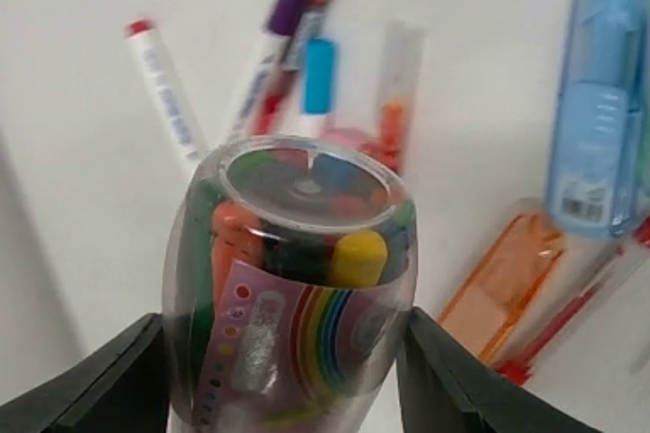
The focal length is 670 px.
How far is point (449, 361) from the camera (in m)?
0.108
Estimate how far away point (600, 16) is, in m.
0.180
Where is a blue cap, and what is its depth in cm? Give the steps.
Location: (319, 49)
Endpoints: (316, 114), (321, 40)
Span in the image = √((321 − 316)² + (114 − 40)²) = 74 px
True span ≈ 3.0 cm
Depth = focal length × true span ÷ span in the image = 670 × 3.0 ÷ 74 = 27.2 cm
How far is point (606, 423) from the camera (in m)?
0.244
